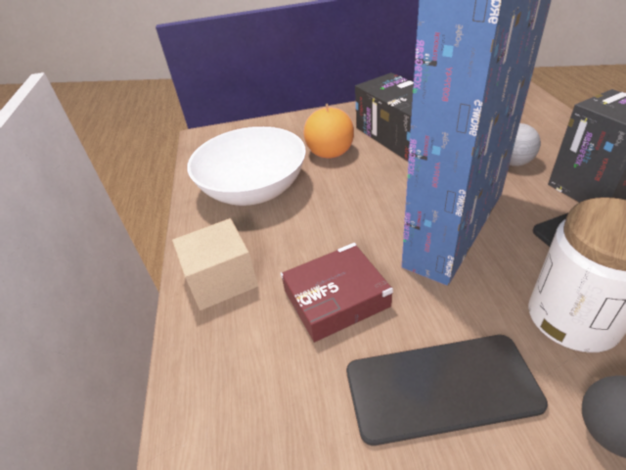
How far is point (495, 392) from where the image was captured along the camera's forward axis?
0.352 metres

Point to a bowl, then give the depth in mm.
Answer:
(247, 164), 643 mm

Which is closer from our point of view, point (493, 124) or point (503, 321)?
point (493, 124)

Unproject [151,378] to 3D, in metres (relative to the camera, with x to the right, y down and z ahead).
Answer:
(-0.153, 0.135, 0.401)

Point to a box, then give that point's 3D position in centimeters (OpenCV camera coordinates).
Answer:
(336, 291), at (2.4, 5.5, 41.9)

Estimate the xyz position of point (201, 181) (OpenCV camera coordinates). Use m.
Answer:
(-0.153, -0.073, 0.586)

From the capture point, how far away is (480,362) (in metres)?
0.373

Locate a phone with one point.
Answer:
(442, 390)

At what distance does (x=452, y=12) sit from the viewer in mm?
286

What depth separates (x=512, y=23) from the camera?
0.307 metres

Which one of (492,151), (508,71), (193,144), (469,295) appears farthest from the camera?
(193,144)

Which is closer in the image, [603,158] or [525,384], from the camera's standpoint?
[525,384]

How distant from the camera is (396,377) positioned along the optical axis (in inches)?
14.56

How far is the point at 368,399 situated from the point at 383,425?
25mm

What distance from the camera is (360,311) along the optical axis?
41.6 centimetres

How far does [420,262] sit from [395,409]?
160 mm

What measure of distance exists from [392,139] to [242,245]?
0.312 metres

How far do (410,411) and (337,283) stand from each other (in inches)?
5.34

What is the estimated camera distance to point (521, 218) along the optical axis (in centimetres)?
51.5

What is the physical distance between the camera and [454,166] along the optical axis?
357mm
